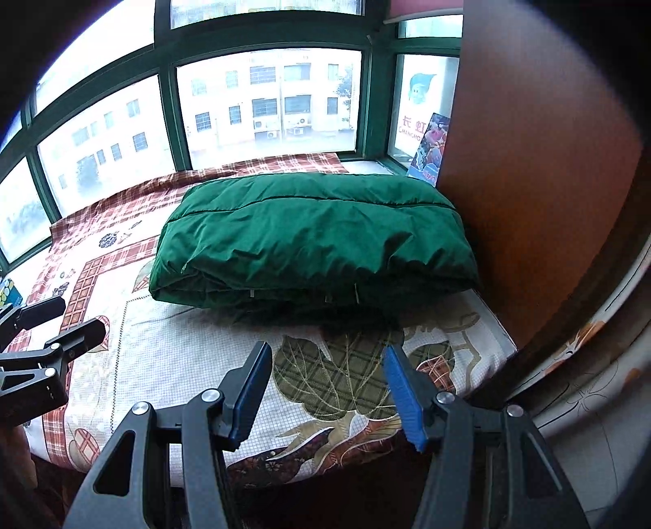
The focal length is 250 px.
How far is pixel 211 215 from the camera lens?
0.989 feet

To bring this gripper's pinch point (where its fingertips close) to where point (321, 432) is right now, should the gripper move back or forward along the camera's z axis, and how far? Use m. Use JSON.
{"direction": "forward", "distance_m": 0.092}

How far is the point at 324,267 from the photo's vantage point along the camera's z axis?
0.27m

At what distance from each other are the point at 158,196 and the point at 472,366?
0.86 m

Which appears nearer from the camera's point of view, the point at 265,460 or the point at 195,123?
the point at 265,460

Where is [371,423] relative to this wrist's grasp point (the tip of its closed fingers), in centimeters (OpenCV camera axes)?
(4.5, 11.2, 9.8)

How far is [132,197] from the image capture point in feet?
1.99

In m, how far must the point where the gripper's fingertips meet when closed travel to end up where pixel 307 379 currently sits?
0.15

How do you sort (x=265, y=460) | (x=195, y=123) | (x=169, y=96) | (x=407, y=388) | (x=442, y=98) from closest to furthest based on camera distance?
(x=407, y=388)
(x=265, y=460)
(x=169, y=96)
(x=195, y=123)
(x=442, y=98)

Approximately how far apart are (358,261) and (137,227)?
588 millimetres

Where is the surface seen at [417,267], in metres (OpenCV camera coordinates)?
(0.105, -0.015, 0.278)

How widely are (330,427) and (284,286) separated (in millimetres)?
160

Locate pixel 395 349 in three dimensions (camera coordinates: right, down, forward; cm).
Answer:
(3.1, 3.2, 10.9)

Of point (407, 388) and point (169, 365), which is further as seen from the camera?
point (169, 365)

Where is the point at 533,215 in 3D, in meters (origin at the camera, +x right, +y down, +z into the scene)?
(0.257, -0.081, 0.225)

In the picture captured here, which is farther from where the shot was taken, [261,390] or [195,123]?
[195,123]

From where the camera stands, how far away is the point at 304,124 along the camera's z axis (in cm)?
68.9

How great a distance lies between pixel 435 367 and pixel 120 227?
0.79 metres

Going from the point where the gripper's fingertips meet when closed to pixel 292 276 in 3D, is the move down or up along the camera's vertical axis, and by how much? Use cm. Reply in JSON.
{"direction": "up", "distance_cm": 4.1}

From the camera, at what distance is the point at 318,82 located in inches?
23.32

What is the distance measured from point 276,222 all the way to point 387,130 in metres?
0.67

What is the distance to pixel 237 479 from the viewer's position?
0.611ft

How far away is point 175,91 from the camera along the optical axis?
453 mm

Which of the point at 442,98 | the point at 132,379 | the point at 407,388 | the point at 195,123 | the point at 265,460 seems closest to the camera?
the point at 407,388

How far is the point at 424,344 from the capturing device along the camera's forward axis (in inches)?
11.56

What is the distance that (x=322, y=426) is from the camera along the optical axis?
0.23m

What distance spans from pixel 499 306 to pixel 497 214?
0.14 meters
